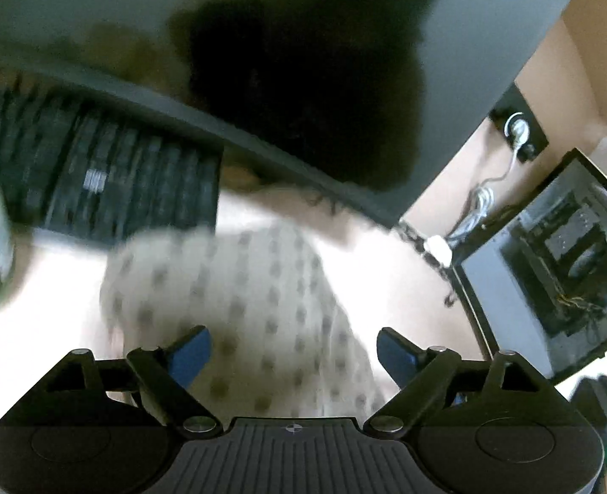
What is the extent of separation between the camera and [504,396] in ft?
0.207

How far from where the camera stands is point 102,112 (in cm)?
22.7

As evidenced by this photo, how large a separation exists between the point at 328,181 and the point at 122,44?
0.702 ft

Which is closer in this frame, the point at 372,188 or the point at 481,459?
the point at 481,459

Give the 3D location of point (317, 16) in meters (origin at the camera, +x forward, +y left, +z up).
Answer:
(0.191, -0.012, 0.169)

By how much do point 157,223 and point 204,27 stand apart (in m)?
0.154

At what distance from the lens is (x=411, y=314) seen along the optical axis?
446 millimetres

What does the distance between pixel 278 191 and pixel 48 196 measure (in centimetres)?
30.0

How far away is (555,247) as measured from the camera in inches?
18.29

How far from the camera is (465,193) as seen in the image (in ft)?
1.977

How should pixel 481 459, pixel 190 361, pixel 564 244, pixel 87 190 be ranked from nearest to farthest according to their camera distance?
pixel 481 459 → pixel 190 361 → pixel 87 190 → pixel 564 244

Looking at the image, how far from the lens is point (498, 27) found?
206 mm

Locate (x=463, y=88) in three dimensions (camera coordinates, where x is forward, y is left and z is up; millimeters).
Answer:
(248, -152, 151)

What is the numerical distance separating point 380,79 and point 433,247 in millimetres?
443

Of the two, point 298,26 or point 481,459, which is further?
point 298,26

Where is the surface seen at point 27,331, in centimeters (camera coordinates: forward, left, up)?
(14.3, 17.7, -5.2)

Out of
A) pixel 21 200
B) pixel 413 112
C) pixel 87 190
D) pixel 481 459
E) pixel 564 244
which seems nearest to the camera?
pixel 481 459

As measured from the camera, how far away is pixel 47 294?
167mm

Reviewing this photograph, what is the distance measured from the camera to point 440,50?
22.1 centimetres

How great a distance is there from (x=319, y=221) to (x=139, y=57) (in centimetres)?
32.2

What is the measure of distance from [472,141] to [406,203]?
31.2cm

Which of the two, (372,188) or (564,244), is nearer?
(372,188)

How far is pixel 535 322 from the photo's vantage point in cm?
46.0
